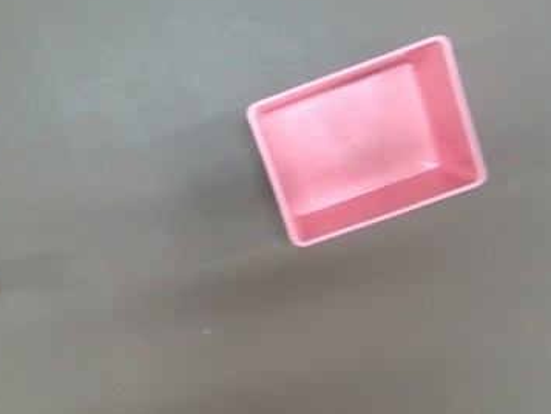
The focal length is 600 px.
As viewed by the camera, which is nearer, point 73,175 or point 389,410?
point 73,175

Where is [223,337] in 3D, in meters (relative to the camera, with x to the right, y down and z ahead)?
(-0.047, 0.115, 0.520)

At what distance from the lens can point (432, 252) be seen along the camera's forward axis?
0.519 m

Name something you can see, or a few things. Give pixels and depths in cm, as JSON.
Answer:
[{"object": "pink bin", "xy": [378, 209], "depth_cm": 45.7}]

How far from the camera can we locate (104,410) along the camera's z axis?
1.719ft

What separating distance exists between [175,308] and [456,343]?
0.249 m

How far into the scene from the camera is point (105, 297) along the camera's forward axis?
0.509 meters

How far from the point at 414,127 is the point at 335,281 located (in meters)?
0.143

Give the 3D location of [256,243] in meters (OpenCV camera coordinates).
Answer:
(-0.017, 0.031, 0.510)

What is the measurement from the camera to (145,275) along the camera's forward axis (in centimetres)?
50.8

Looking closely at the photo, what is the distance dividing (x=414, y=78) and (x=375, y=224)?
122 millimetres

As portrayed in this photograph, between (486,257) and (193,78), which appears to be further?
(486,257)

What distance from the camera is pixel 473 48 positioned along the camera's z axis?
496 millimetres

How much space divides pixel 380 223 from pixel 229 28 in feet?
0.662

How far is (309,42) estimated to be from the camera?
48.8 cm

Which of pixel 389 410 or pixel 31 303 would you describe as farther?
pixel 389 410

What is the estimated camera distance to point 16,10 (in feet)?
1.544

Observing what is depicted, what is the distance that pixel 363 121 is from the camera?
19.59 inches
